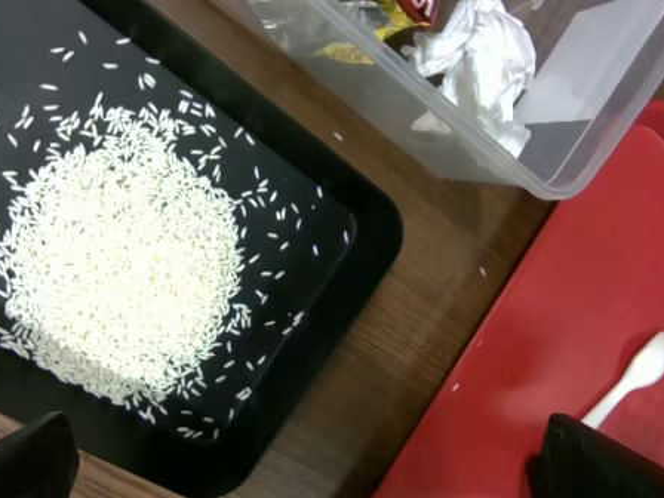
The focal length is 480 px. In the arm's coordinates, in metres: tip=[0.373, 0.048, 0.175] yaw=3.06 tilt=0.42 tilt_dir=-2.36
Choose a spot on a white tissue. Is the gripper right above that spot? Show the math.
White tissue: at (480, 51)
Where the gripper would land: (219, 285)
Offset right in the picture ≈ 0.125 m
Offset up in the picture ≈ 0.121 m
Picture right, in the arm's axes = (cos(yaw), sin(yaw)) = (cos(3.06), sin(3.06)) = (-0.997, 0.082)
Picture up, in the arm's axes = (-sin(yaw), cos(yaw)) = (-0.082, -0.997)
Move = offset right × picture right + offset up × picture up = 0.125 × (-0.997, 0.082) + 0.121 × (-0.082, -0.997) = (-0.135, -0.110) m
Target = tip + move = (0.373, 0.048) + (-0.135, -0.110) = (0.238, -0.062) m
Distance to move = √((-0.135)² + (-0.110)²) = 0.174 m
Lined up (within 0.02 m)? 0.174 ≥ 0.02, so no
